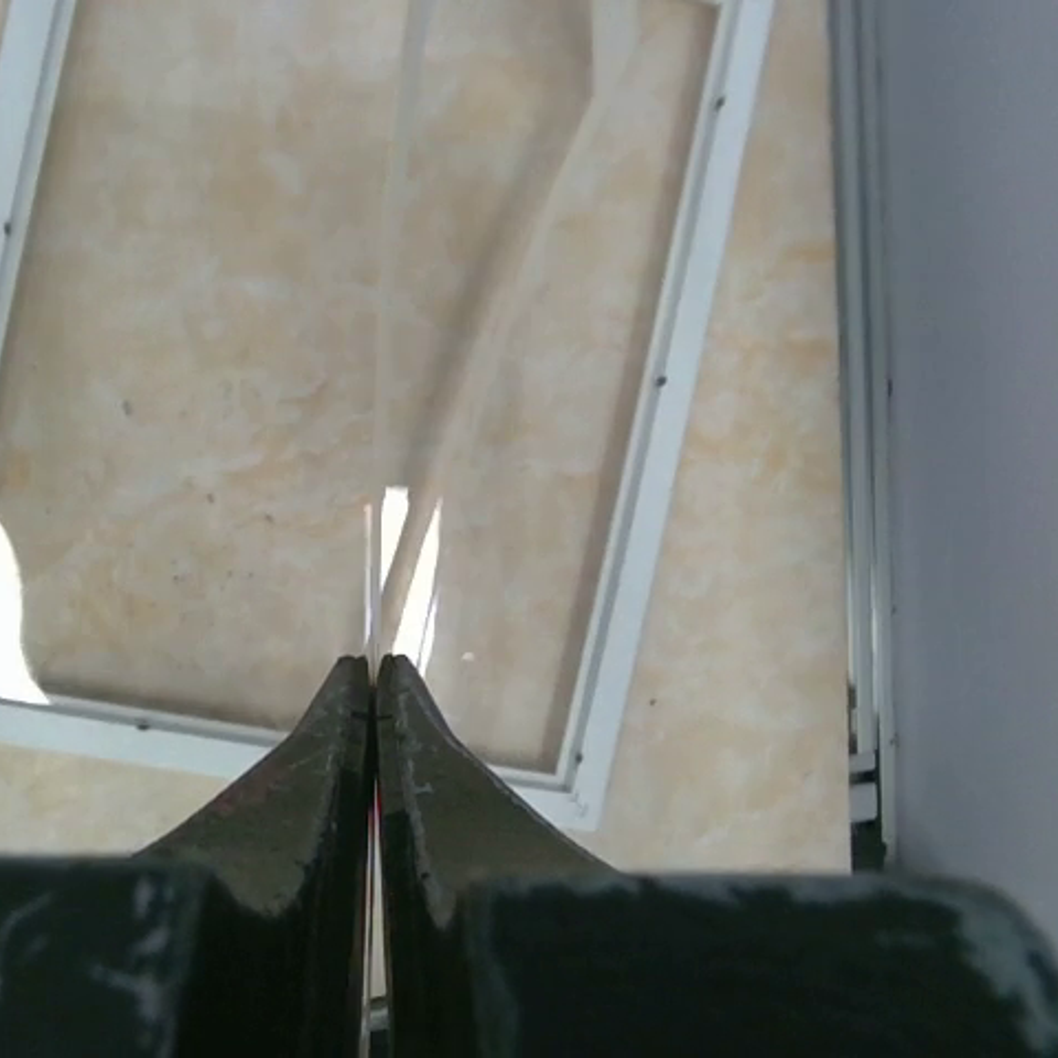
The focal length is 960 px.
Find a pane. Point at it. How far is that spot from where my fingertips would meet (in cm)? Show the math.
Where the fingertips would meet: at (374, 667), depth ≈ 14.9 cm
Pane: at (512, 373), depth ≈ 48.1 cm
Ahead = object depth - fingertip depth = 48.1 - 14.9 = 33.2 cm
Right of the fingertips ≈ 6.1 cm
Down from the fingertips ≈ -10.2 cm
Total distance = √(ahead² + right² + down²) = √(33.2² + 6.1² + (-10.2)²) = 35.3 cm
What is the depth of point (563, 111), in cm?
47.8
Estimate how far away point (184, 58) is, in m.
0.437
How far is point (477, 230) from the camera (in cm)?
47.2
